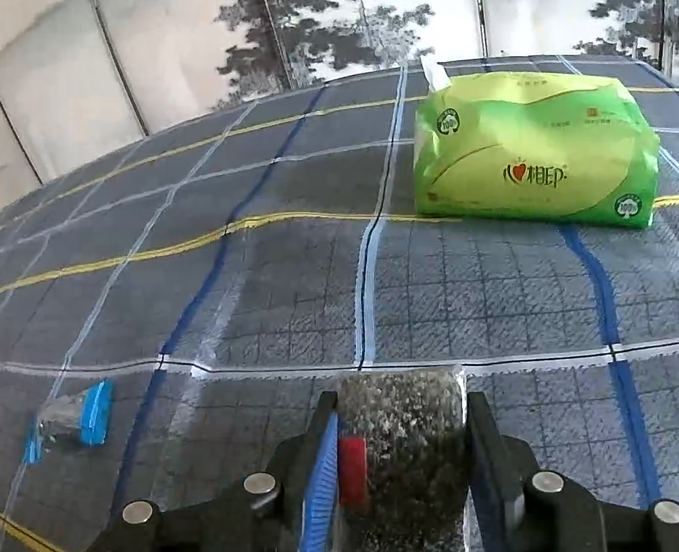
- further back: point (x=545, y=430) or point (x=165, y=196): point (x=165, y=196)
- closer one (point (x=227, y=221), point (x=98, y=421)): point (x=98, y=421)
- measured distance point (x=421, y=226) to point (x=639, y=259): 10.7 cm
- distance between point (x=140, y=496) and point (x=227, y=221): 17.9 cm
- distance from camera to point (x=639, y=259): 15.1 cm
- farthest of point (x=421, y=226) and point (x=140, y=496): point (x=421, y=226)
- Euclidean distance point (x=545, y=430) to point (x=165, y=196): 34.0 cm
